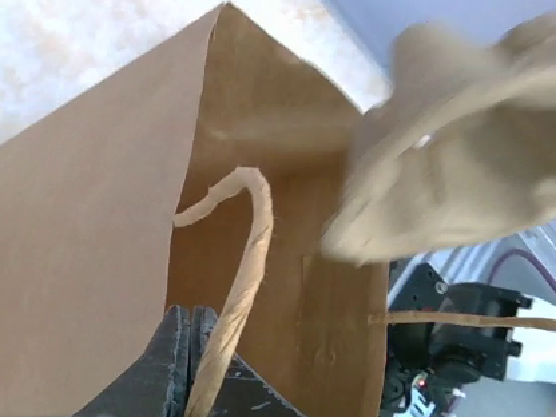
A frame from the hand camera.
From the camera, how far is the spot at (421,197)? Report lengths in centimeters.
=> 21.8
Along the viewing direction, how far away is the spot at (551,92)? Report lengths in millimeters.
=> 167
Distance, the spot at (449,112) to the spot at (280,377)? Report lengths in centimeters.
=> 15.1
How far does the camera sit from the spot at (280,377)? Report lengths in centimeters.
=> 26.3
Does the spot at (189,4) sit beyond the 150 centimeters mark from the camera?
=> No
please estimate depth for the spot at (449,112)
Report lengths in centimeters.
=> 16.0
